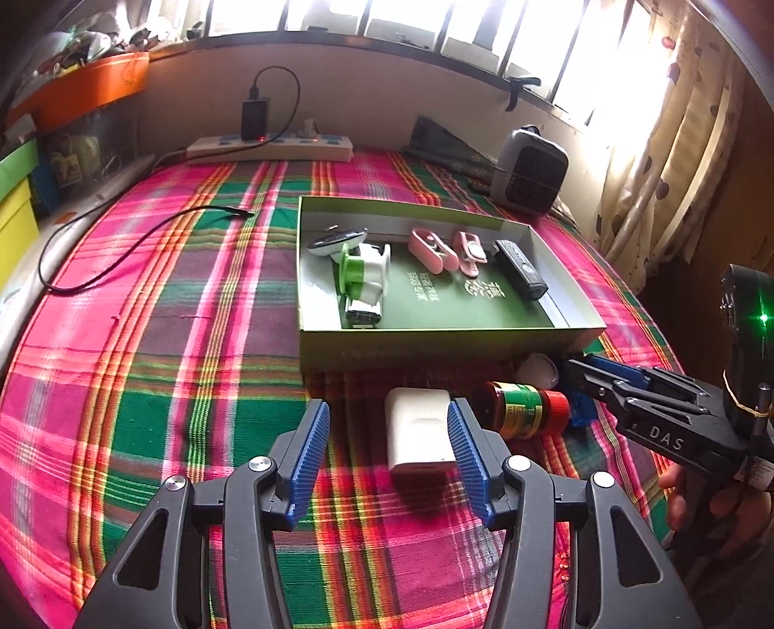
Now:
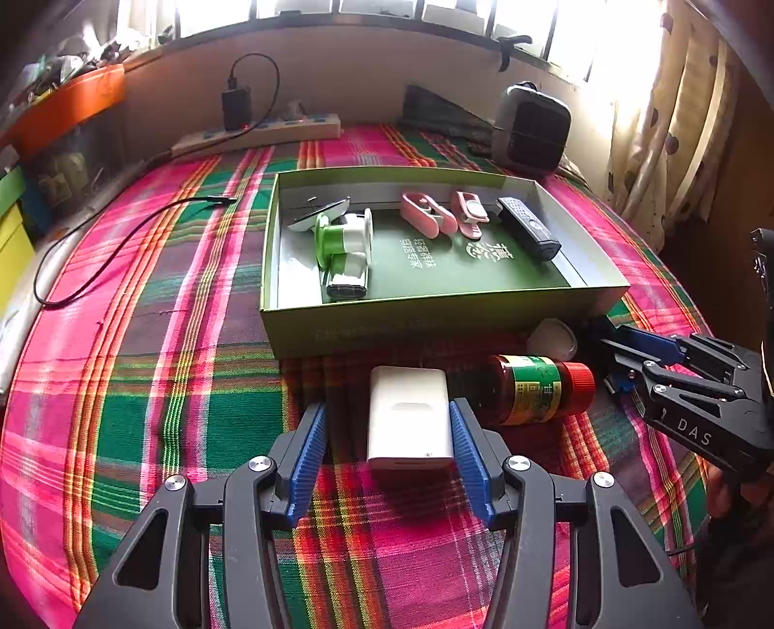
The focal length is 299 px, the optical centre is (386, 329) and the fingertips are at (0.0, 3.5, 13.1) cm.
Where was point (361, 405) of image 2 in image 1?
[376, 417]
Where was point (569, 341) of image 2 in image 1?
[552, 373]
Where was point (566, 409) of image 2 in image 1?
[544, 430]
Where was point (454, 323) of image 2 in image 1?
[457, 353]
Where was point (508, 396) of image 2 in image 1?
[499, 414]
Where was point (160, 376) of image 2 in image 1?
[184, 378]
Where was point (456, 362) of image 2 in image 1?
[457, 385]
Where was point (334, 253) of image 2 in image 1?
[353, 281]
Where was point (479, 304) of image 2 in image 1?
[476, 338]
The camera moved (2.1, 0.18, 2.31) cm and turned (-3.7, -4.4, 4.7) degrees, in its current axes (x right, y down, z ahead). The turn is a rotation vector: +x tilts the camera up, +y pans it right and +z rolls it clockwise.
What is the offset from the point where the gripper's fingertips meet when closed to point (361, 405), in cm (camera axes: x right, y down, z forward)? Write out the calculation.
In image 1: (376, 417)
Lens distortion: small
Without the rotation = (376, 417) rotated by (3.7, 4.4, -4.7) degrees = (405, 396)
Disparity in x = 405 - 361 = 44 px
Pixels from centre = 405 - 386 = 19 px
Depth = (focal length × move right - pixels from centre × move ahead) / disparity = (299 × 2.1 - 19 × 2.31) / 44 = (627.9 - 43.89) / 44 = 584.01 / 44 = 13.3 cm
Right of the camera = (x - centre x) × depth / focal length = (361 - 386) × 13.3 / 299 = -1.1 cm
Down from the camera = (y - centre y) × depth / focal length = (405 - 329) × 13.3 / 299 = 3.4 cm
From the fingertips = (right, down, depth) - fingertips = (-1.1, 3.4, 13.3) - (0.0, 3.5, 13.1) = (-1.1, -0.1, 0.2) cm
Between the fingers? yes
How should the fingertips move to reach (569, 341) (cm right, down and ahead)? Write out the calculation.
In image 1: (552, 373)
Lens distortion: too large to triangulate
Depth ≈ 14.6 cm
Right of the camera ≈ 10.4 cm
Down from the camera ≈ 0.7 cm
From the fingertips = (right, down, depth) - fingertips = (10.4, 0.7, 14.6) - (0.0, 3.5, 13.1) = (10.4, -2.8, 1.5) cm
Between the fingers? no
